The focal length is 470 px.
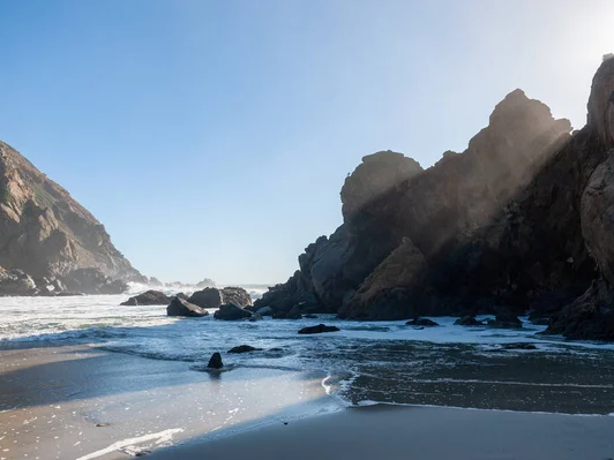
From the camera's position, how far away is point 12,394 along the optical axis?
1087 cm

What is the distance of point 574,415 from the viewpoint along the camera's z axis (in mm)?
8073

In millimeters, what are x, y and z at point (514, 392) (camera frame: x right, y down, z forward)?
(4581, 3598, 10355)

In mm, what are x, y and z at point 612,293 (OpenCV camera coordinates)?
(14308, 2976, 21883)

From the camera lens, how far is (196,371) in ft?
47.2

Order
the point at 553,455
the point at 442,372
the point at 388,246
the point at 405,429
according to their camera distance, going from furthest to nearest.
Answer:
the point at 388,246
the point at 442,372
the point at 405,429
the point at 553,455

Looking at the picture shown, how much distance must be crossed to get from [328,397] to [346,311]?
102 ft

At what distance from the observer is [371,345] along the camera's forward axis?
21349 mm

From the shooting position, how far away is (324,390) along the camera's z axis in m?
11.2

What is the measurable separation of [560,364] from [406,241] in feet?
92.1

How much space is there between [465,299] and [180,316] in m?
26.7

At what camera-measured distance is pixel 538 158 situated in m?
39.6

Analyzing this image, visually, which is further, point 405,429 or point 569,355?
point 569,355

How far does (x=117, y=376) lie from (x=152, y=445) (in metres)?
7.27

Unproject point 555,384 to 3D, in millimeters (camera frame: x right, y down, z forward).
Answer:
(5957, 3704, 11201)

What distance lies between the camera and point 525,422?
304 inches

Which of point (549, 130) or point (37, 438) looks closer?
point (37, 438)

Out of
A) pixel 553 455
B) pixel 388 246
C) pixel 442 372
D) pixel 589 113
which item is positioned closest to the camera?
pixel 553 455

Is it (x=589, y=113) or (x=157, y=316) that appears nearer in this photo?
(x=589, y=113)

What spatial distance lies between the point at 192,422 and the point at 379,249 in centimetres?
4209

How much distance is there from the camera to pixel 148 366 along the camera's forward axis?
51.4ft

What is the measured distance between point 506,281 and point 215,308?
35989 millimetres

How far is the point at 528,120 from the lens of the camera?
42116mm
